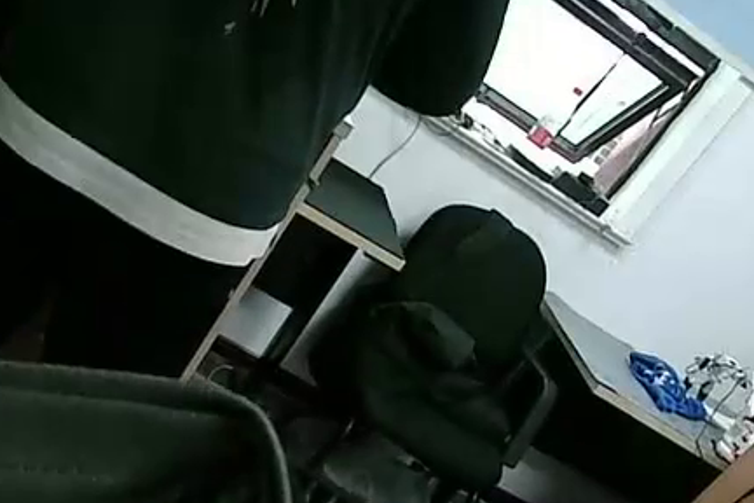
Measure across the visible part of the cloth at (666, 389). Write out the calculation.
Actual span ≈ 24.9 cm
Edge pixels: (635, 351), (691, 418)
Apparent span = sqrt((691 - 635)^2 + (418 - 351)^2) = 87 px
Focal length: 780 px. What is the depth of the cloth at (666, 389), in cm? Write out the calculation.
Depth = focal length * actual span / apparent span = 780 * 24.9 / 87 = 223.2 cm
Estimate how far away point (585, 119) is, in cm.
213.6
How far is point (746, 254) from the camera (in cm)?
224.1
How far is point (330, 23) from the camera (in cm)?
76.3
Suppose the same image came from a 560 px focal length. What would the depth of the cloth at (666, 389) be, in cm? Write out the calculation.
Depth = focal length * actual span / apparent span = 560 * 24.9 / 87 = 160.3 cm
